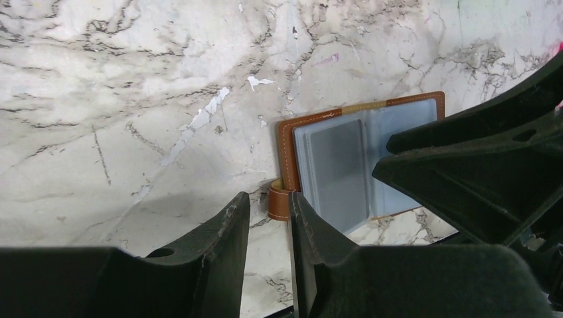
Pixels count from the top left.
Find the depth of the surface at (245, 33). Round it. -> That's 18 cm.
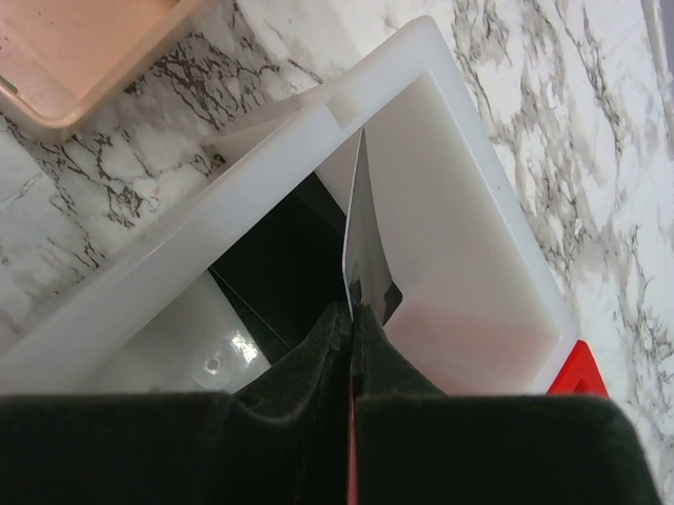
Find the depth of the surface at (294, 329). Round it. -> That's 18 cm.
